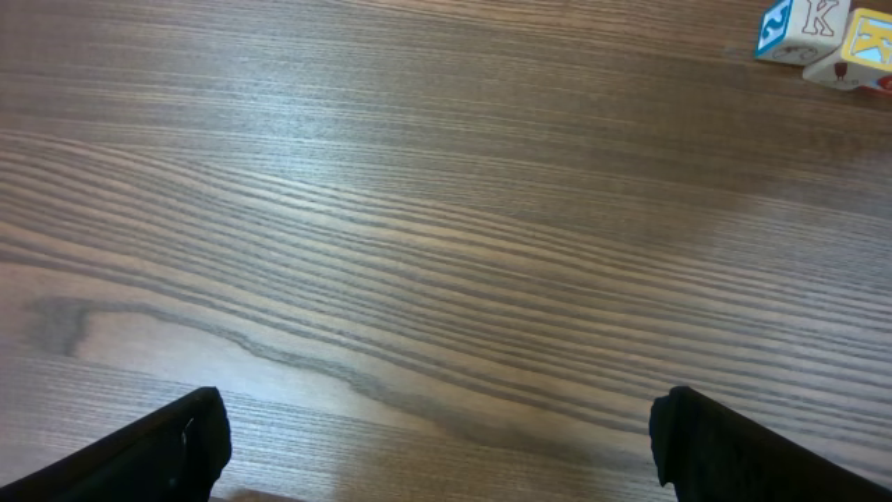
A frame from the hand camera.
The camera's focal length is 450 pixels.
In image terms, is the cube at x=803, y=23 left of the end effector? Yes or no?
no
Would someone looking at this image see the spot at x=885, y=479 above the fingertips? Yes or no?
no
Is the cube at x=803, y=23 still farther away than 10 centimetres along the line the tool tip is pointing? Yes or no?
yes
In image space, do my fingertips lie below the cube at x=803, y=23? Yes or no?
yes
